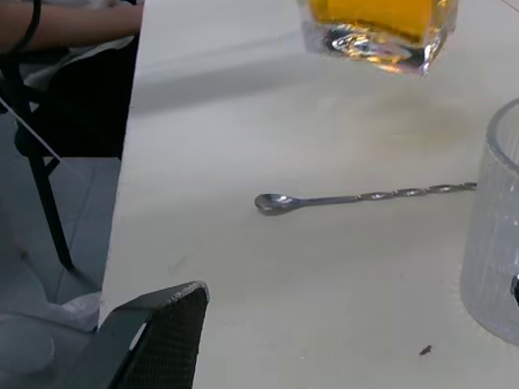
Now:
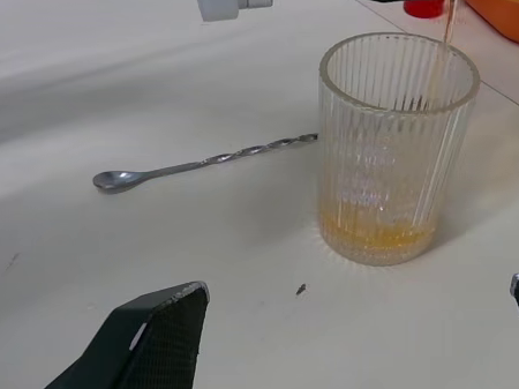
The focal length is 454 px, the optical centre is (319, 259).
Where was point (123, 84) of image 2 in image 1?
[302, 113]
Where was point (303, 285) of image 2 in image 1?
[429, 346]
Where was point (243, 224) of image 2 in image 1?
[383, 268]
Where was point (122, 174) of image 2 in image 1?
[281, 198]
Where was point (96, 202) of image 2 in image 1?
[253, 222]
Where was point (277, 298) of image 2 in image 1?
[399, 354]
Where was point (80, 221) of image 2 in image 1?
[236, 236]
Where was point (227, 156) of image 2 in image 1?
[382, 194]
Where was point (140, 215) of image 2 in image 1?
[288, 240]
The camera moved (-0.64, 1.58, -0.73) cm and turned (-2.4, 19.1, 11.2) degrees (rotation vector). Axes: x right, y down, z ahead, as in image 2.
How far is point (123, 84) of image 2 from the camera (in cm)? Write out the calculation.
In image 1: (302, 113)
Lens distortion: small
With the camera's turn undone = (302, 113) rotated by (2.4, -19.1, -11.2) degrees = (108, 101)
Disparity in y = 101 - 84 = 17 px
Pixels from centre = 101 - 259 = -158 px
Depth = (focal length × move down - pixels from centre × move ahead) / disparity = (454 × 1.58 - (-158) × (-0.73)) / 17 = (717.32 - 115.34) / 17 = 601.98 / 17 = 35.4 cm
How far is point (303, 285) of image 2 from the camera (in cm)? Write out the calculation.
In image 1: (429, 346)
Lens distortion: small
With the camera's turn undone = (429, 346) rotated by (2.4, -19.1, -11.2) degrees = (289, 317)
Disparity in y = 317 - 285 = 32 px
Pixels from centre = 317 - 259 = 58 px
Depth = (focal length × move down - pixels from centre × move ahead) / disparity = (454 × 1.58 - 58 × (-0.73)) / 32 = (717.32 - (-42.34)) / 32 = 759.66 / 32 = 23.7 cm
